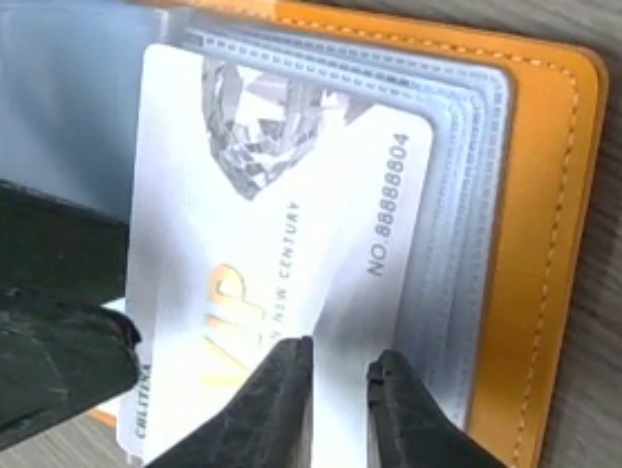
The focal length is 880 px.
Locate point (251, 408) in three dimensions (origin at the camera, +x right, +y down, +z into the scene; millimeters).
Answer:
(-7, 22, 111)

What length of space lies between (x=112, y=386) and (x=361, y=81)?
66mm

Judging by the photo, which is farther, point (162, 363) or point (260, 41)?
point (162, 363)

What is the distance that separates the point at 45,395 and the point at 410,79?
7.9 cm

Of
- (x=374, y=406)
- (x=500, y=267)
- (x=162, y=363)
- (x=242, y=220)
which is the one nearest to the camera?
(x=374, y=406)

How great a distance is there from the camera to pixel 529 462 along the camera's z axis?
0.468 feet

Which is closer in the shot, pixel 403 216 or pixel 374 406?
pixel 374 406

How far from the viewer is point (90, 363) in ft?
0.48

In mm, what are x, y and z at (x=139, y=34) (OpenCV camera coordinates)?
(-33, -39, 174)

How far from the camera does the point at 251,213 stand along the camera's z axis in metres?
0.16

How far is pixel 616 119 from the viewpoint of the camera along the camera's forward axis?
4.97 inches

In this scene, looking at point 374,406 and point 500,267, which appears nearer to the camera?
point 374,406

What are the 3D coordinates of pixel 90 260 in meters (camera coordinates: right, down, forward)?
(-0.045, 0.006, 0.181)

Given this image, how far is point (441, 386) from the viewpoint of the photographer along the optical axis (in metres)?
0.15

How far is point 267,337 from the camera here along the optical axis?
6.52 inches

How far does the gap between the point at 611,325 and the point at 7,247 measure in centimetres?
11.6

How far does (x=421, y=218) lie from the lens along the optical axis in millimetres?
142

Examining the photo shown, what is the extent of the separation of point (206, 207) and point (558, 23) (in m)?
0.07

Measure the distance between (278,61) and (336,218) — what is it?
29 mm

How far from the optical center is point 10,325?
0.14m

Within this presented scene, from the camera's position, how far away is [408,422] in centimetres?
10.5

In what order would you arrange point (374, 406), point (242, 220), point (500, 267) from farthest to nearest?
point (242, 220) → point (500, 267) → point (374, 406)

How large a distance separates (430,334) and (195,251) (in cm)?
5.0
